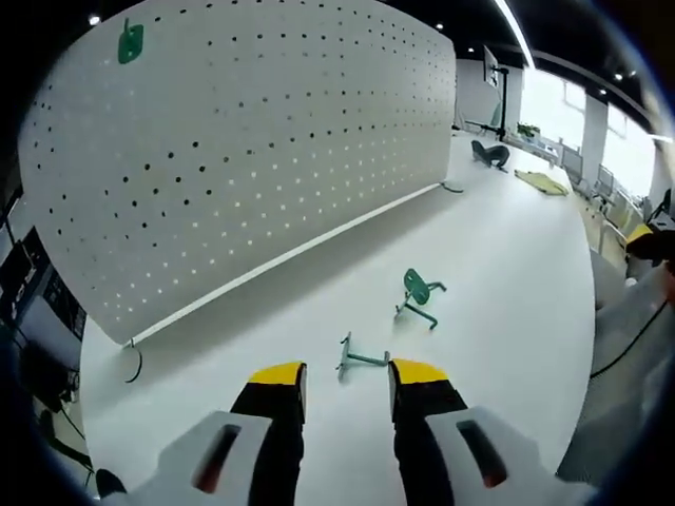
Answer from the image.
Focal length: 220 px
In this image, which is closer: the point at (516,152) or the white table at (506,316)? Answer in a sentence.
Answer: Measured from the camera, the closer of the point at (516,152) and the white table at (506,316) is the white table at (506,316).
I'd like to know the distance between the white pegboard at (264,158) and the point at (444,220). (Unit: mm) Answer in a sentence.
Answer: Measured in 3D, the distance from the white pegboard at (264,158) to the point at (444,220) is 304 mm.
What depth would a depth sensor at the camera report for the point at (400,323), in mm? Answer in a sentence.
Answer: In camera coordinates, the point at (400,323) has a depth of 214 mm.
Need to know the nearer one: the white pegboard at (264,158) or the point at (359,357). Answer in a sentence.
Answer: Of the two, the white pegboard at (264,158) and the point at (359,357), the one nearest the camera is the point at (359,357).
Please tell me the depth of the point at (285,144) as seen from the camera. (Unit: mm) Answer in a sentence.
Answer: The estimated depth of the point at (285,144) from the camera is 216 mm.
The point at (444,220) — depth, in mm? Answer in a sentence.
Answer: Looking through the camera, the point at (444,220) is about 359 mm away.
